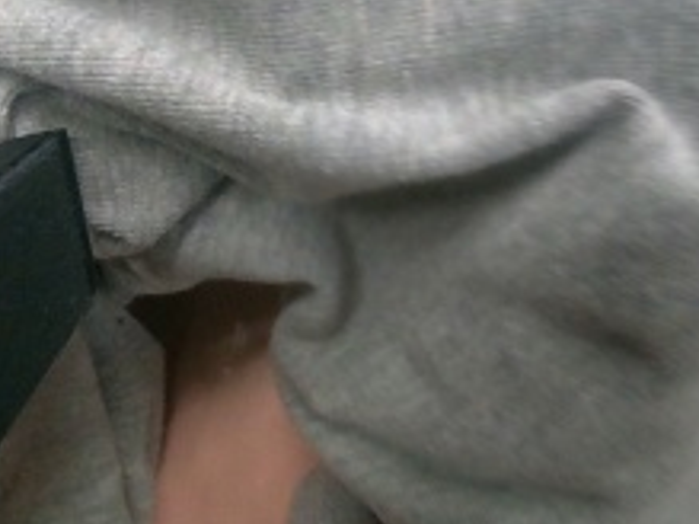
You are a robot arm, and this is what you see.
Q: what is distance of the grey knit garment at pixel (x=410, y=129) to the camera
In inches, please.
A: 2.5 in
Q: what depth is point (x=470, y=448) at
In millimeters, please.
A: 96 mm
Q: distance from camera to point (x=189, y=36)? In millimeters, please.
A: 70 mm
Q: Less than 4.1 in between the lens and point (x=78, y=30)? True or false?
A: true
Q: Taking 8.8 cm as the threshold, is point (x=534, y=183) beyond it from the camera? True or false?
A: false
